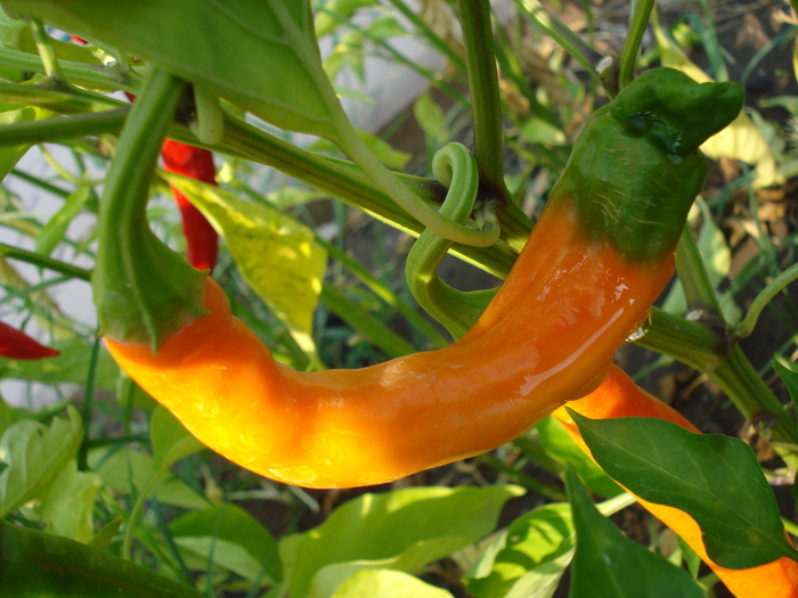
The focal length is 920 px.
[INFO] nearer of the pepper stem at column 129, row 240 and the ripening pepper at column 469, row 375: pepper stem
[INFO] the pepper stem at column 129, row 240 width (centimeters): 1.9
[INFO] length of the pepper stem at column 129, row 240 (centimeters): 4.6
